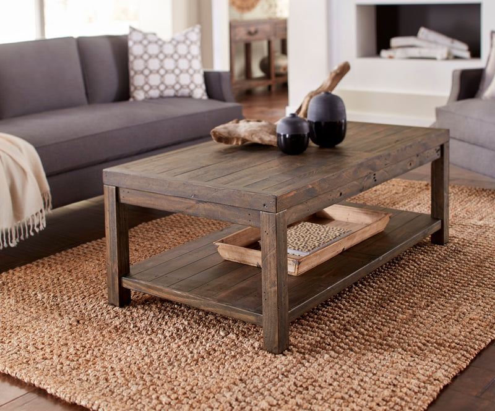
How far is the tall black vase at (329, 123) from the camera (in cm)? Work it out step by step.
Endpoints: (326, 92), (326, 148)
Real size ≈ 20.3 cm
Size in the image = 148 − 92 = 56 px
Focal length ≈ 670 px
Depth = focal length × real size / size in the image = 670 × 20.3 / 56 = 242.9 cm
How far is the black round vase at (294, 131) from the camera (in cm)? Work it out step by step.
Endpoints: (292, 113), (292, 155)
Real size ≈ 14.6 cm
Size in the image = 155 − 113 = 42 px
Depth = focal length × real size / size in the image = 670 × 14.6 / 42 = 232.9 cm
